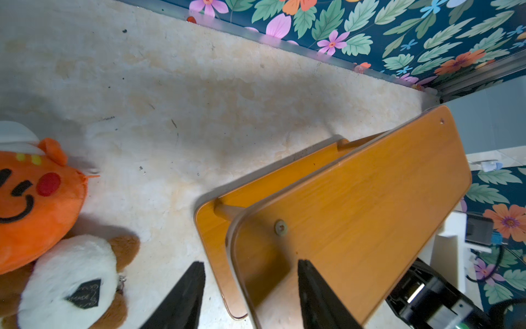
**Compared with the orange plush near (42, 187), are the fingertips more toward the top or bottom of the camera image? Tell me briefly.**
The fingertips are closer to the bottom edge than the orange plush near (42, 187).

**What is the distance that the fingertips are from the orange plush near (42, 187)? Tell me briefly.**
The fingertips are 0.165 m from the orange plush.

